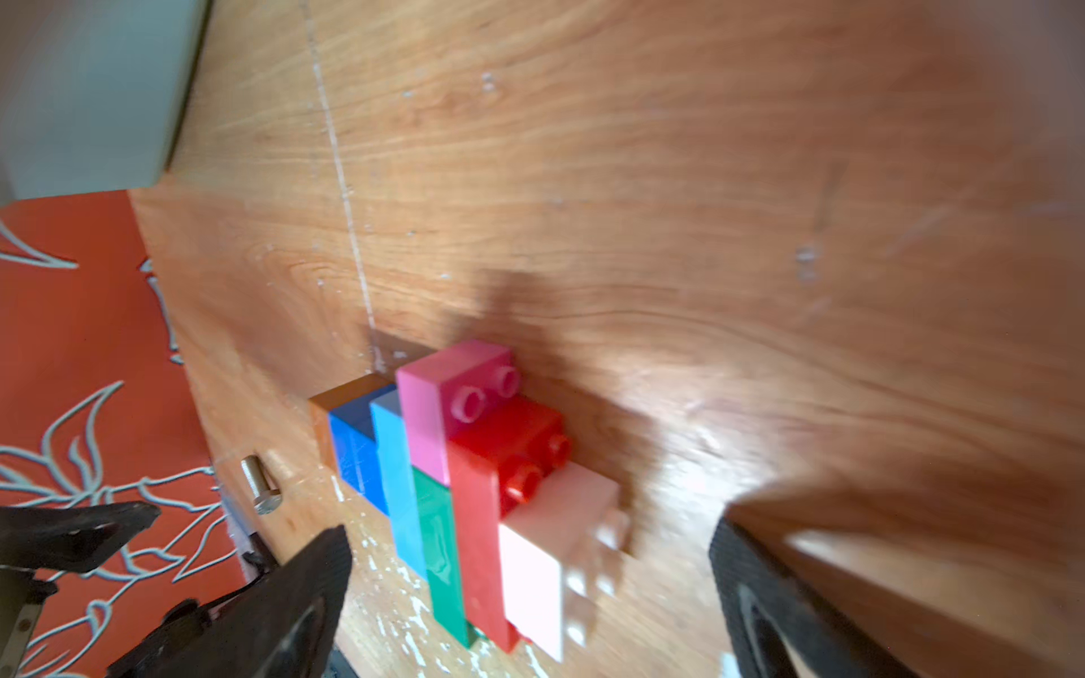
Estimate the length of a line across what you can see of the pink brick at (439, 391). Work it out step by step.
True size ≈ 2.6 cm
Edge pixels: (405, 366), (477, 419)
Size in the image = √((477 − 405)² + (419 − 366)²) = 89 px
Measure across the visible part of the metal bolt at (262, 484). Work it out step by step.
True size ≈ 6.0 cm
Edge pixels: (253, 455), (271, 511)
Size in the image = √((271 − 253)² + (511 − 455)²) = 59 px
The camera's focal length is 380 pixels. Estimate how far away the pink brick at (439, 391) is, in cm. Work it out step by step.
Distance from the camera = focal length × true size / size in the image = 380 × 2.6 / 89 = 11.1 cm
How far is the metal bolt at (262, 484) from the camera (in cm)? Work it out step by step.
Distance from the camera = focal length × true size / size in the image = 380 × 6.0 / 59 = 38.6 cm
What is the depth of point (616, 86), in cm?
8.4
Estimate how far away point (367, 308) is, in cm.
17.6
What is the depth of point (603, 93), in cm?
8.6
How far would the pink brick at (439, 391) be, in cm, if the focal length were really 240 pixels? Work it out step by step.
Distance from the camera = focal length × true size / size in the image = 240 × 2.6 / 89 = 7.0 cm
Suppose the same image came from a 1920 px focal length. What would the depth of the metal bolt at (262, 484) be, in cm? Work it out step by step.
Distance from the camera = focal length × true size / size in the image = 1920 × 6.0 / 59 = 195.3 cm
